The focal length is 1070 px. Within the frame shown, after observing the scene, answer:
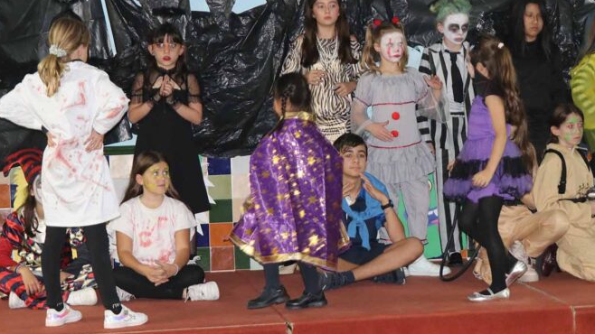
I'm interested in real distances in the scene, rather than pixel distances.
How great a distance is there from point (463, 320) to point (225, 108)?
7.35ft

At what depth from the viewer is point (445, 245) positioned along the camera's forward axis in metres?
6.61

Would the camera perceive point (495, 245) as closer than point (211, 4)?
Yes

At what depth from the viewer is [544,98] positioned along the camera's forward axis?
6.52 m

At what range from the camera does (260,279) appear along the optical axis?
631cm

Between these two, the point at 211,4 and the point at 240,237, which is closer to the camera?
the point at 240,237

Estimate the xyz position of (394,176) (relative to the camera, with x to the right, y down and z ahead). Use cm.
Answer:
(56, 6, 620)

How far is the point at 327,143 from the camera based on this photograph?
5324 mm

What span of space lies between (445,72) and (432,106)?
0.91 ft

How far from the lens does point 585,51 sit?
6.76m

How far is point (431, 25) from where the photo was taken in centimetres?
666

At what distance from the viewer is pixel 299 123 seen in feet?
17.2

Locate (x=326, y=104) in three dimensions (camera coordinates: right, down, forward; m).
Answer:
(0.17, -0.36, 6.23)

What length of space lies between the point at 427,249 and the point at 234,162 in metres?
1.32

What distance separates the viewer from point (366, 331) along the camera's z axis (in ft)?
16.3

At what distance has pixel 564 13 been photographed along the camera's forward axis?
6794 millimetres

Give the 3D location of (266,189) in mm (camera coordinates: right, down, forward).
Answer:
(-152, 108, 5266)

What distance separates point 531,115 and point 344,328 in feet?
7.48

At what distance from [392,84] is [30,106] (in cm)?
214

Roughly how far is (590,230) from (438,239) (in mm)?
1030
